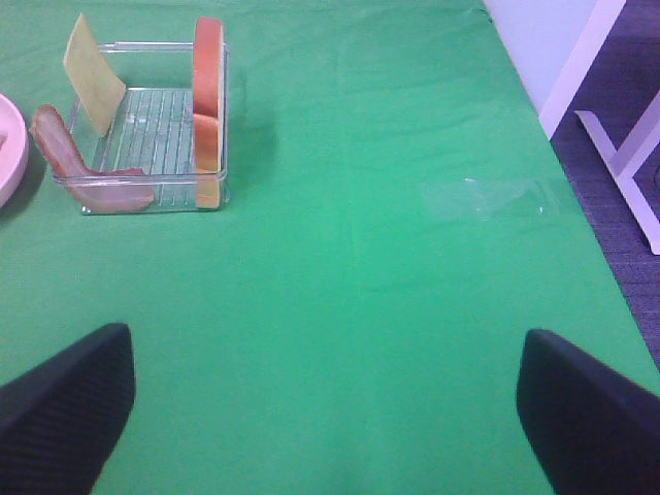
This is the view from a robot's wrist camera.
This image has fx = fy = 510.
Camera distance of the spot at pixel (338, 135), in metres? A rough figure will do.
0.52 m
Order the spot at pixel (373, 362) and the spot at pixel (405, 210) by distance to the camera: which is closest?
The spot at pixel (373, 362)
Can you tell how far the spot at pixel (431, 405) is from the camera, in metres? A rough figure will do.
0.35 m
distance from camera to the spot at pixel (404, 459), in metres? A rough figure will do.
0.33 m
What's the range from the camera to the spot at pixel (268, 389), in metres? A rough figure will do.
0.35 m
